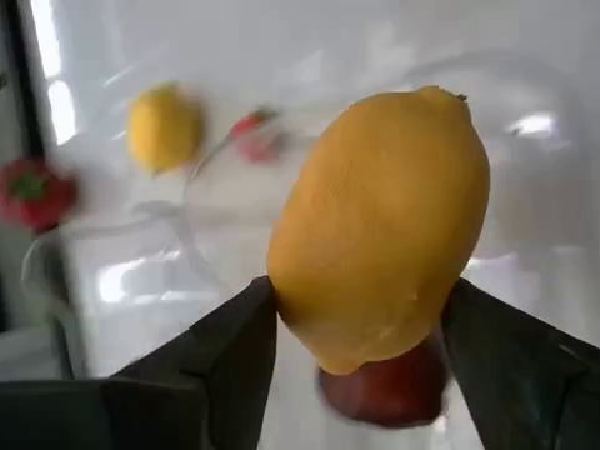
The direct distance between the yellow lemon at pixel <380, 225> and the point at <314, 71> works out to 234 mm.
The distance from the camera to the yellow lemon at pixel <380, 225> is 80 mm.
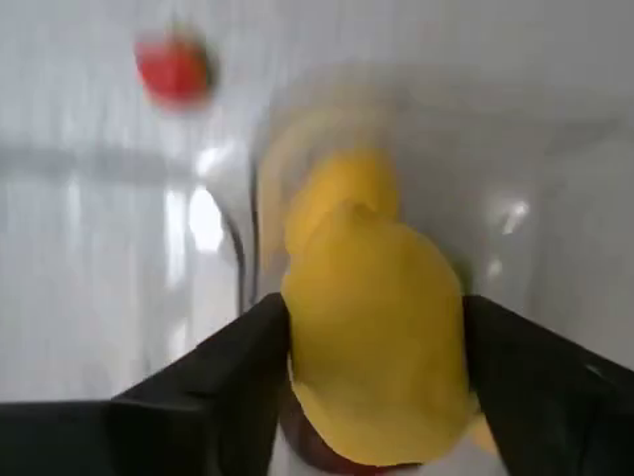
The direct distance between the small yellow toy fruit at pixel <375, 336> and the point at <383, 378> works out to 9 mm.
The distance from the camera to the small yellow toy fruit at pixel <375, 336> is 90 mm.
